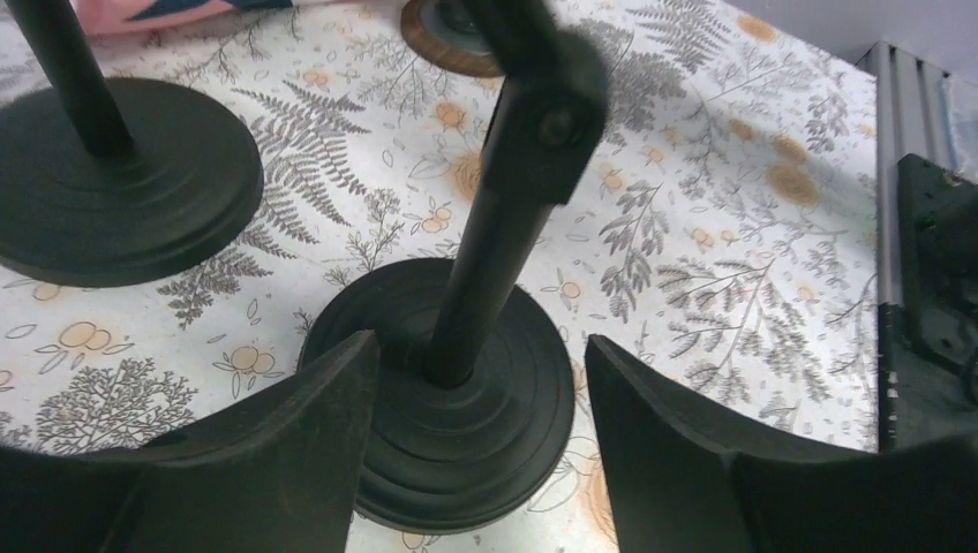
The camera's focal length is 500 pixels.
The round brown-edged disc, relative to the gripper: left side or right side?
Left
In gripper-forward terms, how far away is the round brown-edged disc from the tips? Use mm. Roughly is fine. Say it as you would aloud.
Two hundred thirty-four millimetres
